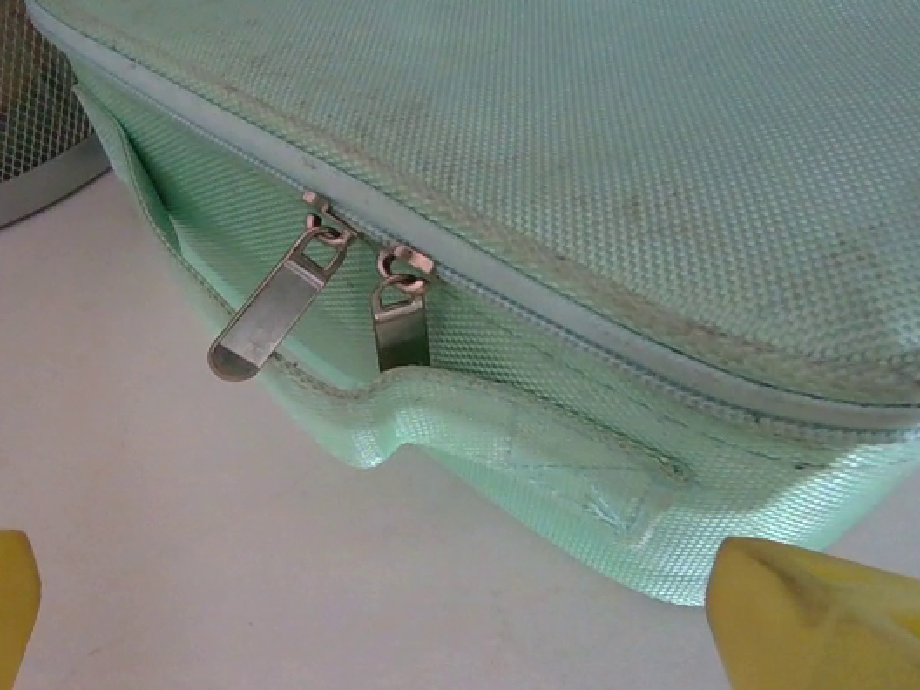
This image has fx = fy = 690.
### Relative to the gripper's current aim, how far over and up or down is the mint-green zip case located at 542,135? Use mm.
29 mm right, then 49 mm up

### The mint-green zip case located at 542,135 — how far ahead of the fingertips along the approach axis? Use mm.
50 mm

